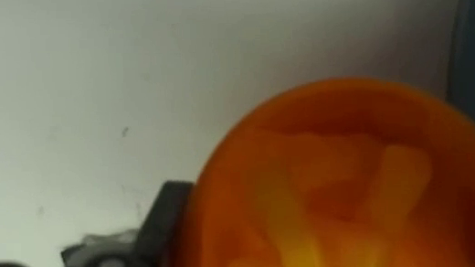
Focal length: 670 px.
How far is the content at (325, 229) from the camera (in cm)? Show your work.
Actual size ≈ 3.0 cm
Edge pixels: (257, 209), (392, 250)
Size in the image = √((392 - 257)² + (250 - 209)²) = 141 px
Distance = focal length × actual size / size in the image = 670 × 3.0 / 141 = 14.3 cm
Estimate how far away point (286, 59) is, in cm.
21.0
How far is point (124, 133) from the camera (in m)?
0.22
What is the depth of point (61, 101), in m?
0.22
